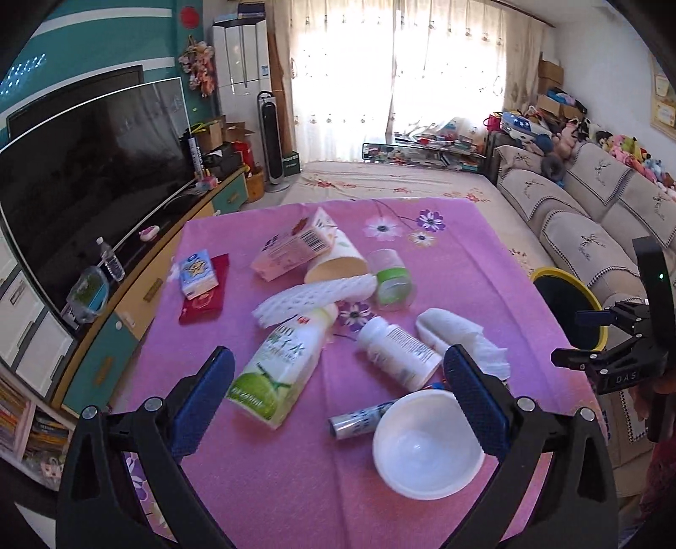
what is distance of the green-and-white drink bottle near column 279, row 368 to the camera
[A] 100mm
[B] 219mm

B

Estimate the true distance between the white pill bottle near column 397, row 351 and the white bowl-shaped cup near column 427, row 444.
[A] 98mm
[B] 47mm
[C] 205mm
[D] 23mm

A

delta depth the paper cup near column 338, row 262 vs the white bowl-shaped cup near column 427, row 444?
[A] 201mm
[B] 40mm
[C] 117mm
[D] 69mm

C

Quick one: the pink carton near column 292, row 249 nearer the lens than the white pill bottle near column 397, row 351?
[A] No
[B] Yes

A

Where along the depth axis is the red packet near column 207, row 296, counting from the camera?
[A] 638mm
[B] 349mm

B

